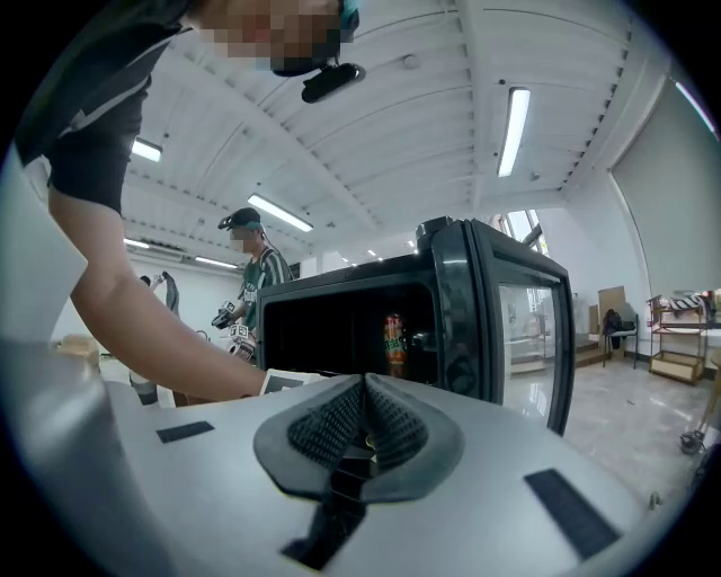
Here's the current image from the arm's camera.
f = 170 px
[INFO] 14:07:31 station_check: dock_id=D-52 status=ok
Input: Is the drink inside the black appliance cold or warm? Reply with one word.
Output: Unknown
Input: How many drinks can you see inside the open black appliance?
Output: Just one.
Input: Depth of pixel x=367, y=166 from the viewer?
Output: Measured from the camera, pixel x=367, y=166 is 6.7ft away.
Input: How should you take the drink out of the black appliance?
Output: Reach in through the open door and grip it gently around its sides so it doesn't get crushed.
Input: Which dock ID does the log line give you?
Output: The log line gives the dock ID as D-52.
